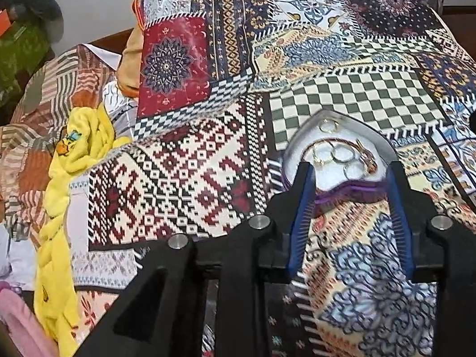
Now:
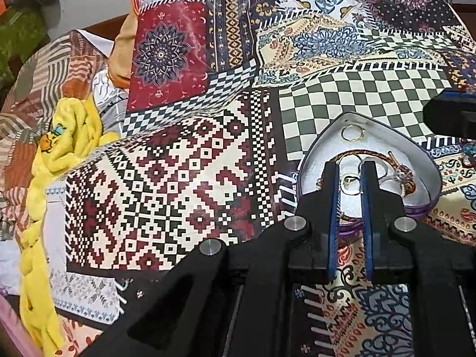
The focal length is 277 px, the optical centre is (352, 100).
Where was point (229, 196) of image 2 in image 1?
[229, 179]
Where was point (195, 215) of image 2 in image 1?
[202, 195]
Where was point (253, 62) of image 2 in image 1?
[249, 70]
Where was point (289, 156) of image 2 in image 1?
[277, 146]
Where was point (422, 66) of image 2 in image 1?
[395, 69]
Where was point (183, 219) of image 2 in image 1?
[192, 198]
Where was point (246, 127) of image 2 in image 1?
[243, 124]
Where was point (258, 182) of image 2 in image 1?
[253, 167]
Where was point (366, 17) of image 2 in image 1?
[352, 26]
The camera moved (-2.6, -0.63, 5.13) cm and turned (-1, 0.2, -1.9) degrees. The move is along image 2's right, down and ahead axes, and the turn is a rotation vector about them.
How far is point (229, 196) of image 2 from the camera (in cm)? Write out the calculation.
In image 1: (229, 179)
Lens distortion: too large to triangulate
Depth by eye ≈ 19.0 cm
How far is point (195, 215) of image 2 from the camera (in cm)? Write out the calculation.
In image 1: (202, 195)
Lens distortion: too large to triangulate
Depth by eye ≈ 16.9 cm
